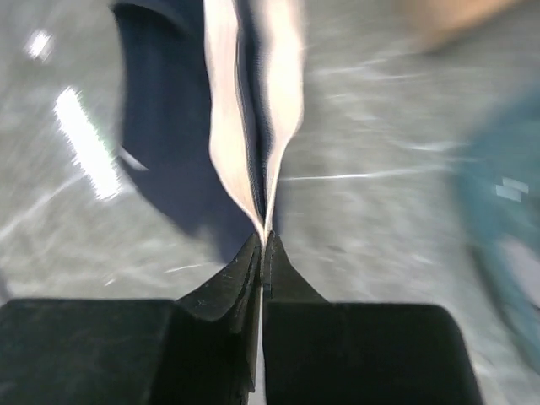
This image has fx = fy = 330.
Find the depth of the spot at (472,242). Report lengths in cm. 35
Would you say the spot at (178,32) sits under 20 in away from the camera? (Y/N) Y
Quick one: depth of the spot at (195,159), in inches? 11
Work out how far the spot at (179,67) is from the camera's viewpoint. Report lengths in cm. 28
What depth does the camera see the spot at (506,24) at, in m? 0.35
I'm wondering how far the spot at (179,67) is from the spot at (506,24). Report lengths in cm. 35
